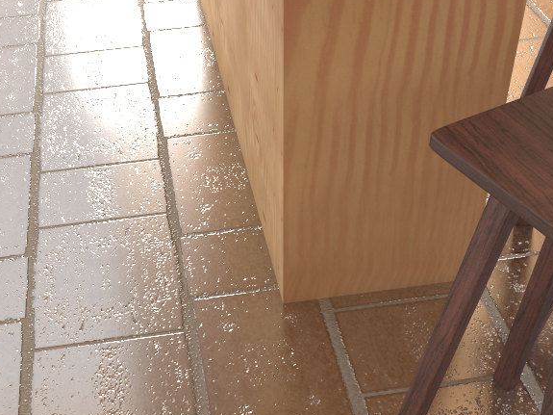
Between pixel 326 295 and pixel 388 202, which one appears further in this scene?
pixel 326 295

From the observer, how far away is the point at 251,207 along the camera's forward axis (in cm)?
270

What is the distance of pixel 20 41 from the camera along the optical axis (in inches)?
142

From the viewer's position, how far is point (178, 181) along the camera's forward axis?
9.24 feet

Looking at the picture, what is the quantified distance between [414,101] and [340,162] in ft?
0.74

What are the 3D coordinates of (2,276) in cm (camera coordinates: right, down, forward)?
(-81, 20, 246)

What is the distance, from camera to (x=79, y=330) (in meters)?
2.29

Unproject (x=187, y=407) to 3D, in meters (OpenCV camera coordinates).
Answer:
(-0.22, 0.50, 2.08)

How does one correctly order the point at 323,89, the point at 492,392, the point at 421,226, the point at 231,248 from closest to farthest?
the point at 323,89 → the point at 492,392 → the point at 421,226 → the point at 231,248

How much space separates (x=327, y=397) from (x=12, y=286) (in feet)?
3.21

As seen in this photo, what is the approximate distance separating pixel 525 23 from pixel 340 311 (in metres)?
1.86

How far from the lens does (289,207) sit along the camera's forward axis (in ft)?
7.09

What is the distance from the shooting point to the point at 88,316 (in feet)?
7.64

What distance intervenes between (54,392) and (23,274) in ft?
1.56

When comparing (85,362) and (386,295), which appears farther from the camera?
(386,295)

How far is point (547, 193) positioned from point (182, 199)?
5.13 ft

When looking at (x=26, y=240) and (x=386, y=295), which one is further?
(x=26, y=240)

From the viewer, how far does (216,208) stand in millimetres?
2702

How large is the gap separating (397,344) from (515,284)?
414 millimetres

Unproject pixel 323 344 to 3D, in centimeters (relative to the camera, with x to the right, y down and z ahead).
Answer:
(12, 36, 225)

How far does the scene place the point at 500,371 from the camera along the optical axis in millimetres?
2112

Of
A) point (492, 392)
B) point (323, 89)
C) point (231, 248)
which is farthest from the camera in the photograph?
point (231, 248)

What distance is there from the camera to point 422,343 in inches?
88.6
